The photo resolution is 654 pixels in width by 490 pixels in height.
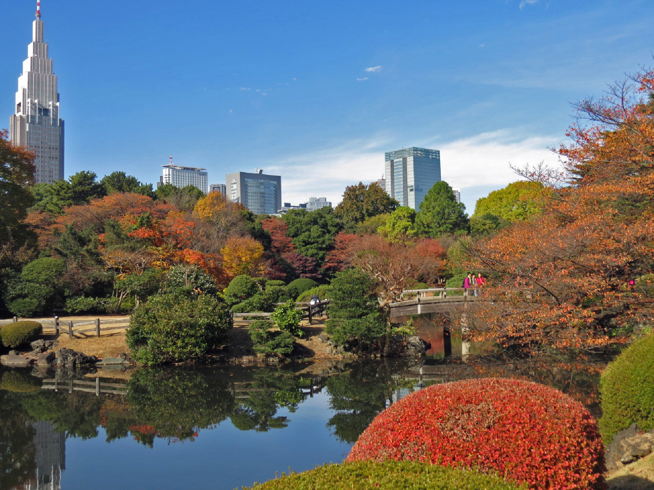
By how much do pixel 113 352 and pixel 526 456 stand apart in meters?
16.9

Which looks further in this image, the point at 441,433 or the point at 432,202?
the point at 432,202

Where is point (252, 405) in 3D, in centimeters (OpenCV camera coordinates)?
(-188, 407, 1238)

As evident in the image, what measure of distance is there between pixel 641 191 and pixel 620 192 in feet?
2.16

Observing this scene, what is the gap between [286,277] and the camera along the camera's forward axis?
33906mm

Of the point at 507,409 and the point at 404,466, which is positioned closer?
the point at 404,466

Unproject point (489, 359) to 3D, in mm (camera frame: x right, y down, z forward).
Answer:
(5304, 3719, 15906)

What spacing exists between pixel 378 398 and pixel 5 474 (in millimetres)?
8184

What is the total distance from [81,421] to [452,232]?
31028 mm

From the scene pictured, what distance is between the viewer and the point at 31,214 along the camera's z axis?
32688 mm

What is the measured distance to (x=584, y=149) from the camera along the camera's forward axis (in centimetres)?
1170

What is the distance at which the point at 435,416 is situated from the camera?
4.25m

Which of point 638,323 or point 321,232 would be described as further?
point 321,232

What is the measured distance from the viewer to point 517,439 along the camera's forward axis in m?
3.98

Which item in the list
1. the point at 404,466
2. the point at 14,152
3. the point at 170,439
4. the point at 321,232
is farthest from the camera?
the point at 321,232

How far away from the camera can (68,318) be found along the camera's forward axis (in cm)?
2052

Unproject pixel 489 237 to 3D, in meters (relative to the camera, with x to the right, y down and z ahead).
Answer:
(7.95, -0.39, 23.91)

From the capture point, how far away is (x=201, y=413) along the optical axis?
1162 centimetres

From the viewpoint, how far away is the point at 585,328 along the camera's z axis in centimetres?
1085

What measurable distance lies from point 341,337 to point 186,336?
5422mm

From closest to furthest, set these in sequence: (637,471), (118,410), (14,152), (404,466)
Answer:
1. (404,466)
2. (637,471)
3. (118,410)
4. (14,152)

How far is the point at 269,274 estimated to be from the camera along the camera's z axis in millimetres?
30844

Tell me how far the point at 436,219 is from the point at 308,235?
1005 centimetres
